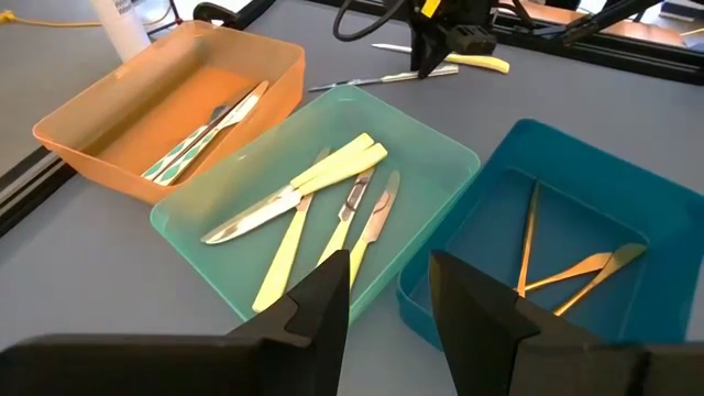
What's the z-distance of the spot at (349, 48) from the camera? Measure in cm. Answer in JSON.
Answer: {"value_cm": 57.0}
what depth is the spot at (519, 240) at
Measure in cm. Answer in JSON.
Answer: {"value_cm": 36.4}
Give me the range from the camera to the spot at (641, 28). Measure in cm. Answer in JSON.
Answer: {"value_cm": 62.3}
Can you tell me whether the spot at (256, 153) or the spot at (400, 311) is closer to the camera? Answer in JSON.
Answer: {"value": "spot at (400, 311)"}
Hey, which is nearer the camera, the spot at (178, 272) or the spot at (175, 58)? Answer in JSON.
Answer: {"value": "spot at (178, 272)"}
